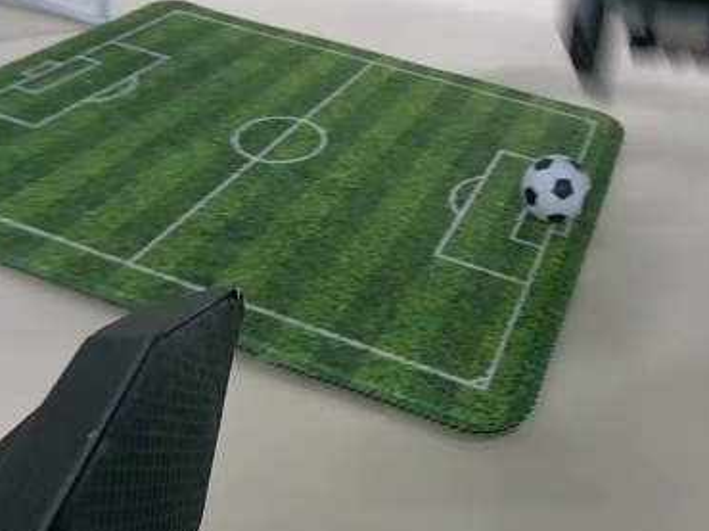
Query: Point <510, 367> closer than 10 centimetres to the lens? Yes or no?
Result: No.
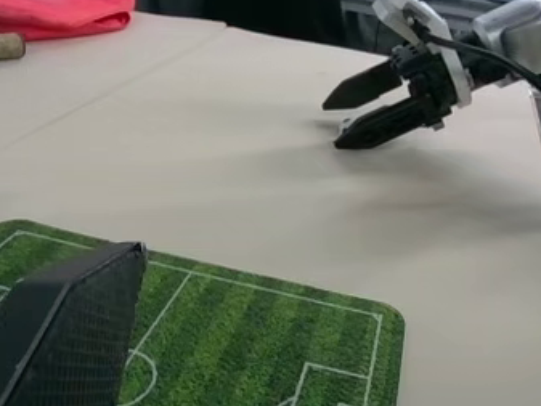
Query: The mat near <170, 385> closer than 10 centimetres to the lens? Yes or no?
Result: No.
